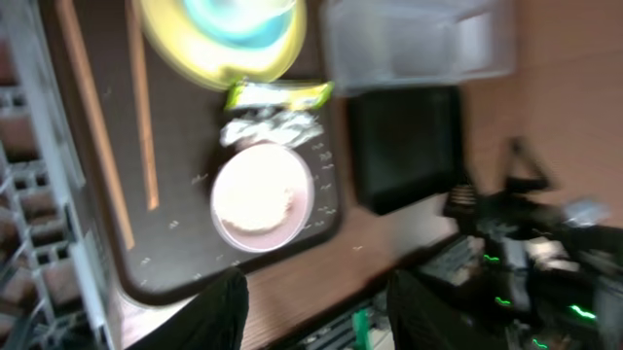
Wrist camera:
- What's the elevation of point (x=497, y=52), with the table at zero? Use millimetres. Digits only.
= 88
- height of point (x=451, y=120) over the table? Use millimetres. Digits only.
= 15
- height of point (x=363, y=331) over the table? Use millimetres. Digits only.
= 22
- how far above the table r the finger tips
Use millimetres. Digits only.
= 288
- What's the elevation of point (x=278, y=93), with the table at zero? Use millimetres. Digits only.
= 30
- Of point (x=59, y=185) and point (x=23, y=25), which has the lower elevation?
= point (x=23, y=25)
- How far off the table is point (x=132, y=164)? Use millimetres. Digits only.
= 0
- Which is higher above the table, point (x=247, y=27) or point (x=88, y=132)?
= point (x=247, y=27)
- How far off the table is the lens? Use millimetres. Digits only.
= 365
